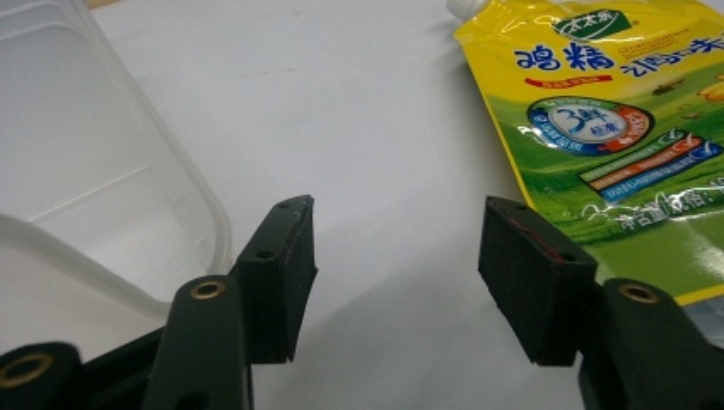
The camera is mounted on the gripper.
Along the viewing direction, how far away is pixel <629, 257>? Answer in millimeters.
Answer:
98 millimeters
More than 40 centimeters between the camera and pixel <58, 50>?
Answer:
Nope
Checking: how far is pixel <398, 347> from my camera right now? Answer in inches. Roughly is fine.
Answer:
4 inches
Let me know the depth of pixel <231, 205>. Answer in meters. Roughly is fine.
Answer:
0.15 meters
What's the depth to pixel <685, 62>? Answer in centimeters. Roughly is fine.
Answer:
15 centimeters
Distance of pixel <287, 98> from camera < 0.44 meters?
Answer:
Yep
